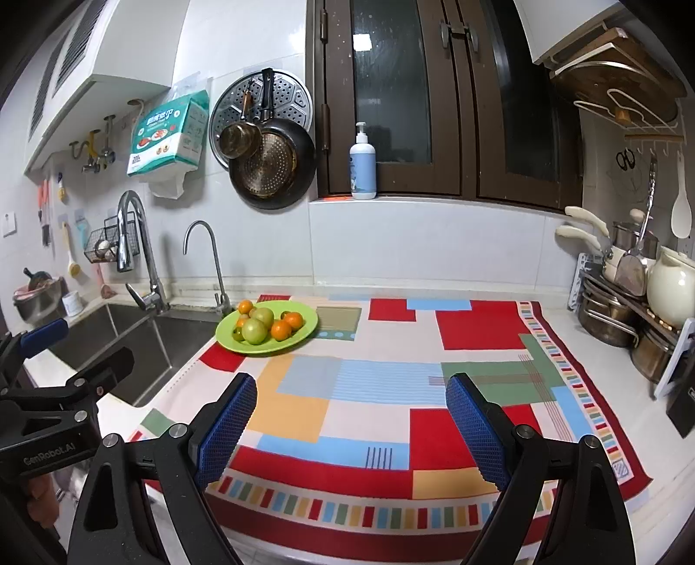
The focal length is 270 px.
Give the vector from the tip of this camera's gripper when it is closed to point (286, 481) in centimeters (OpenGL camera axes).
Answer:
(-7.2, -16.6, -11.1)

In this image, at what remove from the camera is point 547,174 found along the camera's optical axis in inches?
20.73

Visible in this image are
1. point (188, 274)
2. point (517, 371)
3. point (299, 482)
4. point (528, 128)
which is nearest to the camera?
point (299, 482)

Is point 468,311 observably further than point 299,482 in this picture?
Yes

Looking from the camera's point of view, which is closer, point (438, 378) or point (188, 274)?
point (438, 378)

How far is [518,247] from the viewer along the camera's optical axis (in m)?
0.563

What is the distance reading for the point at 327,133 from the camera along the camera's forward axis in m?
0.578

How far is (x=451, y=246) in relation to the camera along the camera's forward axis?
1.949ft

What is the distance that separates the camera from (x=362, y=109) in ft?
1.829

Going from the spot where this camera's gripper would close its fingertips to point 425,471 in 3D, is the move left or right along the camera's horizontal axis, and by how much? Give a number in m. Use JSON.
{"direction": "right", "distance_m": 0.082}

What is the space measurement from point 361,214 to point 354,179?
87 mm

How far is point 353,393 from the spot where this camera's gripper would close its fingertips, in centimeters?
26.9

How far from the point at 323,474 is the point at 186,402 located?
24.4cm

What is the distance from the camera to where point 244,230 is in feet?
2.142

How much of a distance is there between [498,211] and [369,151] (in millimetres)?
332

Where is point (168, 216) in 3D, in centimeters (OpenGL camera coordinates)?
(-57.0, 25.7, -66.6)

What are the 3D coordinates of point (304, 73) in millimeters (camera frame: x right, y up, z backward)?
(-113, 543, -467)

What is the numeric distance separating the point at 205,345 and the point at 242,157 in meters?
0.426

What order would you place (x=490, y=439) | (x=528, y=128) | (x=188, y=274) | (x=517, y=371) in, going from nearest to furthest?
(x=490, y=439) → (x=517, y=371) → (x=528, y=128) → (x=188, y=274)

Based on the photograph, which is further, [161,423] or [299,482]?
[161,423]

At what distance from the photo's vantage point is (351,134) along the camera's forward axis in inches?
22.81

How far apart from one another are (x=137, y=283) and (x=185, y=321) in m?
0.420

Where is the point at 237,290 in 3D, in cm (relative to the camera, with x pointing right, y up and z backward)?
(-32.3, 2.4, -71.3)

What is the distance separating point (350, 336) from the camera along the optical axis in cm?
52.7

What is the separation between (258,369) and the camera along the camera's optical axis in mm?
427

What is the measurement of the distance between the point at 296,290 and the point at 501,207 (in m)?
0.559

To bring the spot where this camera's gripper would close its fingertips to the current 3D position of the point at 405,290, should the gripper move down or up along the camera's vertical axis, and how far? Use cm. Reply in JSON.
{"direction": "up", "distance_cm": 5.8}
